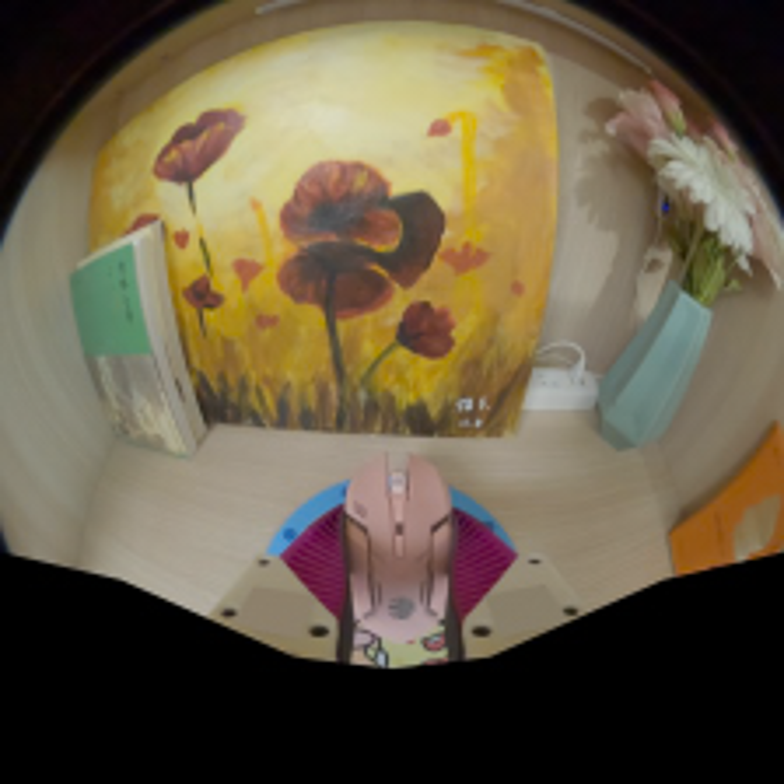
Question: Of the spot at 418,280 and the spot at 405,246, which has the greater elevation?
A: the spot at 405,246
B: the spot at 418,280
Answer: A

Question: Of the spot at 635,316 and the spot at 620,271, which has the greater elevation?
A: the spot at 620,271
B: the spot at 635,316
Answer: A

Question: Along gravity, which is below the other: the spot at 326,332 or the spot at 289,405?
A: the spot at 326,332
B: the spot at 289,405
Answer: B

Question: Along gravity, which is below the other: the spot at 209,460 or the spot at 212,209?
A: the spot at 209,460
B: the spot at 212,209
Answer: A

